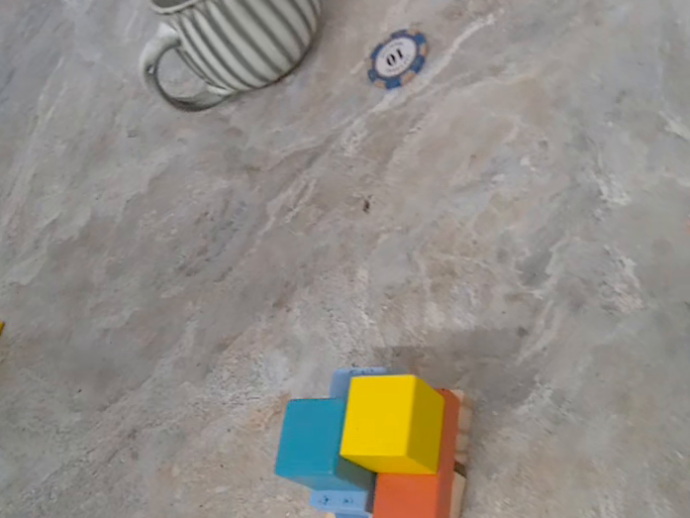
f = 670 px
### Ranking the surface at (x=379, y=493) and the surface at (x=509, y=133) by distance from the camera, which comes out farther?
The surface at (x=509, y=133)

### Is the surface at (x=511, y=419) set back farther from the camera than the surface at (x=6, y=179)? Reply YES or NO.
NO

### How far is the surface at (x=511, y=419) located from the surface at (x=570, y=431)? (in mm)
28mm

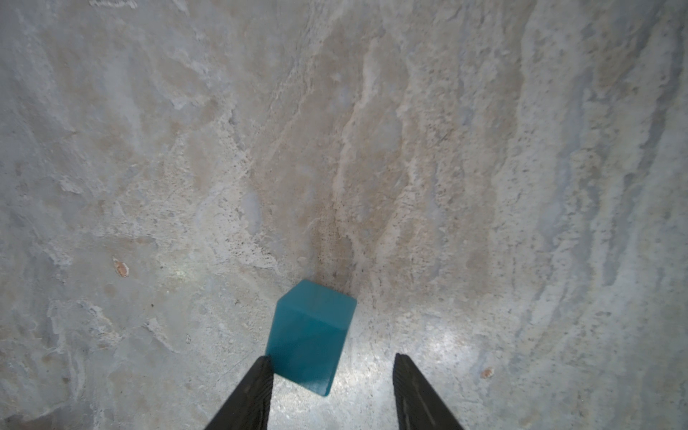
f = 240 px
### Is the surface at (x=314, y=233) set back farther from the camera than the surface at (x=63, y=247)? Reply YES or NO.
NO

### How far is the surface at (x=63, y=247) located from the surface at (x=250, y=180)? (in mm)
125mm

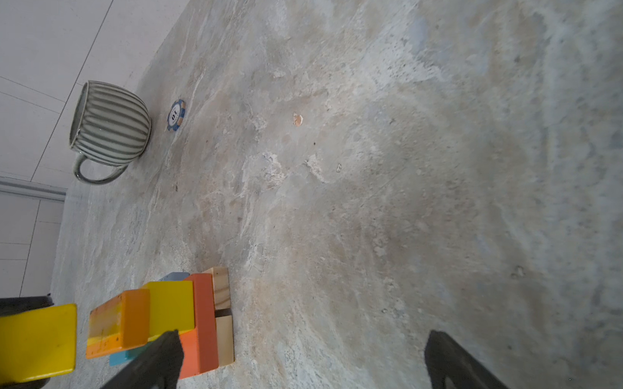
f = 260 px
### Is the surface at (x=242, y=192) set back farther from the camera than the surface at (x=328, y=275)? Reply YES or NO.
YES

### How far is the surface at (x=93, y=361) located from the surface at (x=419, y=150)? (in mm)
470mm

